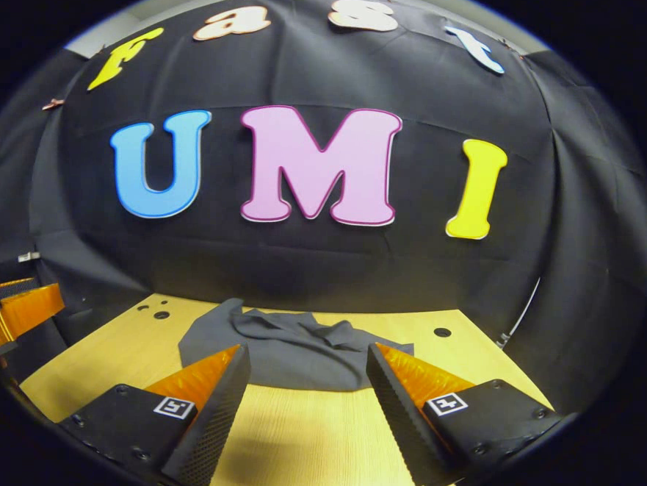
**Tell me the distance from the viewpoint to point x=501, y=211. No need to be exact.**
54 cm.

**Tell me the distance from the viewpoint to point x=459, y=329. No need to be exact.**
58 cm.

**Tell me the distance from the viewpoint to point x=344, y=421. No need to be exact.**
29 cm.

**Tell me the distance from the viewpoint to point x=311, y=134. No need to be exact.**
46 cm.

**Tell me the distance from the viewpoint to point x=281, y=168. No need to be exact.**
48 cm.

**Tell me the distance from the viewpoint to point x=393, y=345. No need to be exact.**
52 cm.

